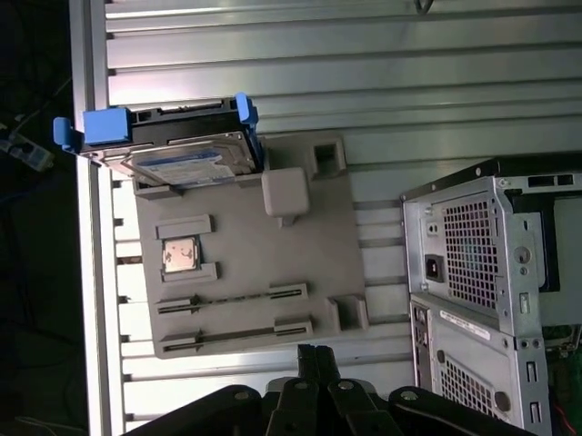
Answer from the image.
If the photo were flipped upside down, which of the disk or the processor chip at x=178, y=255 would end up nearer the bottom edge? The disk
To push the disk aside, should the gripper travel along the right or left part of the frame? Left
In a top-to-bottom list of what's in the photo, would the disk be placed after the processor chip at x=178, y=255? No
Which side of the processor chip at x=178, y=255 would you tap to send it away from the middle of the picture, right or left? Right
